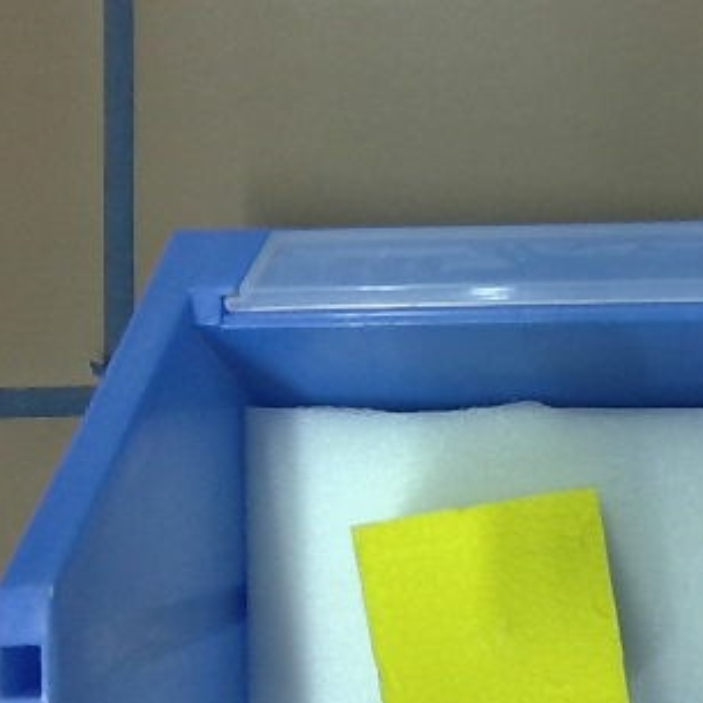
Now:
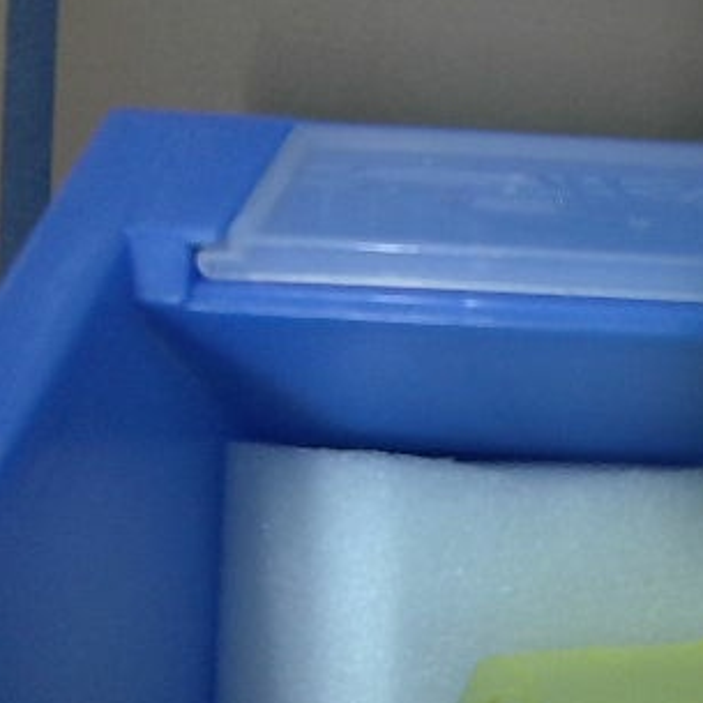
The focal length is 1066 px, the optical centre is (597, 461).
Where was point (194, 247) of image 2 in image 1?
[223, 296]
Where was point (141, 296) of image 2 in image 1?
[198, 322]
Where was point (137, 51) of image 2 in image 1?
[181, 193]
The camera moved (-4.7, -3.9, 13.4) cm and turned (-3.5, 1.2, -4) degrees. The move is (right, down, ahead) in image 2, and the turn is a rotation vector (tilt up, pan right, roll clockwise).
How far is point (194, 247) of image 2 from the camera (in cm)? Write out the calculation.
In image 1: (223, 296)
Lens distortion: small
Without the rotation = (223, 296) rotated by (3.5, -1.2, 4) degrees = (208, 200)
Disparity in y = 200 − 247 = -47 px
Pixels from centre = 200 − 461 = -261 px
Depth = (focal length × move down − pixels from centre × move ahead) ÷ disparity = (1066 × (-3.9) − (-261) × 13.4) ÷ (-47) = (-4157.4 − (-3497.4)) ÷ (-47) = -660 ÷ (-47) = 14.0 cm
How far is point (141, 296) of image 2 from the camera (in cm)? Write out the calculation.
In image 1: (198, 322)
Lens distortion: small
Without the rotation = (198, 322) rotated by (3.5, -1.2, 4) degrees = (181, 225)
Disparity in y = 225 − 296 = -71 px
Pixels from centre = 225 − 461 = -236 px
Depth = (focal length × move down − pixels from centre × move ahead) ÷ disparity = (1066 × (-3.9) − (-236) × 13.4) ÷ (-71) = (-4157.4 − (-3162.4)) ÷ (-71) = -995 ÷ (-71) = 14.0 cm
